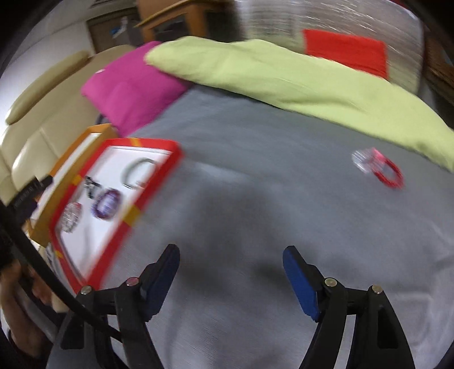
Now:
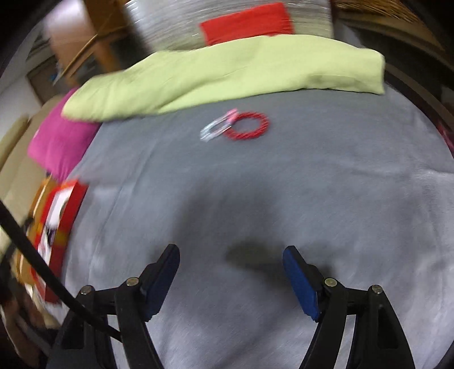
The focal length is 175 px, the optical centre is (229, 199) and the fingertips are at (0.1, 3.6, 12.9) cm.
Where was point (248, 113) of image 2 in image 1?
[388, 160]
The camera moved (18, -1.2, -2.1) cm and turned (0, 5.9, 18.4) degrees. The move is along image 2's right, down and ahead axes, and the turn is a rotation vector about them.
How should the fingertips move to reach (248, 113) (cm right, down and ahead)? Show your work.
Match in image 1: (388, 160)
Lens distortion: too large to triangulate
Depth by eye ~ 23.8 cm
Right of the camera ~ 2.7 cm
Down from the camera ~ -13.0 cm
Offset = (right, down, depth) - fingertips = (2.7, -13.0, 23.8) - (0.1, 3.6, 12.9) = (2.6, -16.6, 10.9) cm
Between the fingers? no
